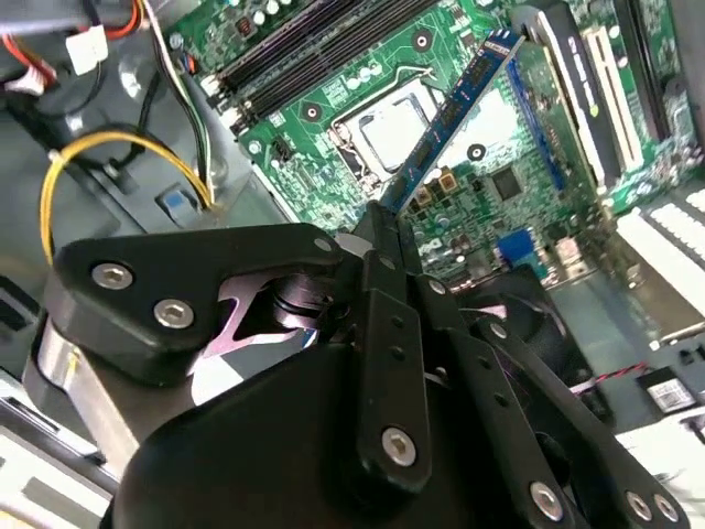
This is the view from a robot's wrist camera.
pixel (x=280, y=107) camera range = 265 millimetres.
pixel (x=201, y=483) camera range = 55 millimetres.
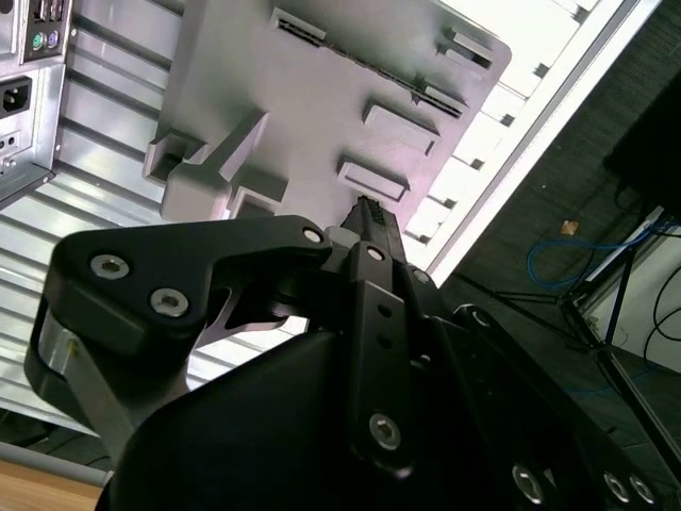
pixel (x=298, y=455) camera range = 64 millimetres.
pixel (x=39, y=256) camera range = 404 millimetres.
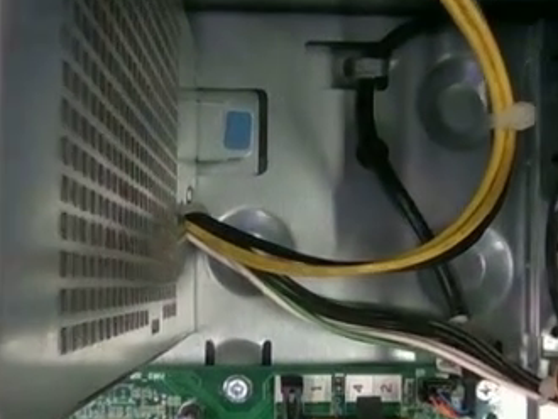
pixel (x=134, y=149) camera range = 117 millimetres.
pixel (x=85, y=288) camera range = 83 millimetres.
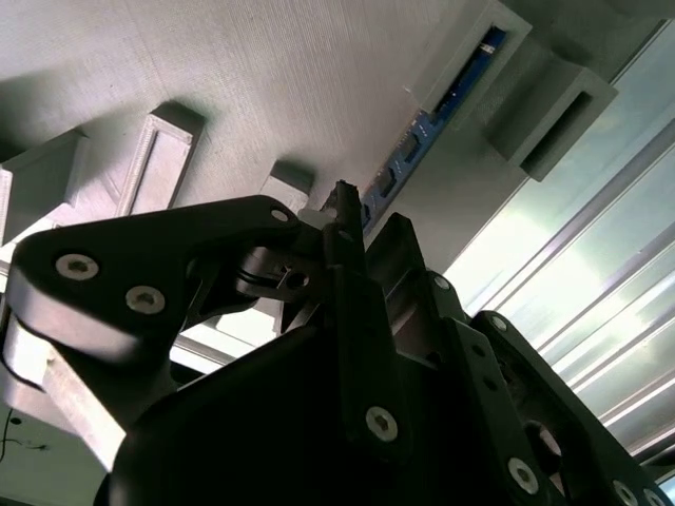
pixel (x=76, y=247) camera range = 76 millimetres.
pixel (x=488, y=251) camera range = 193 millimetres.
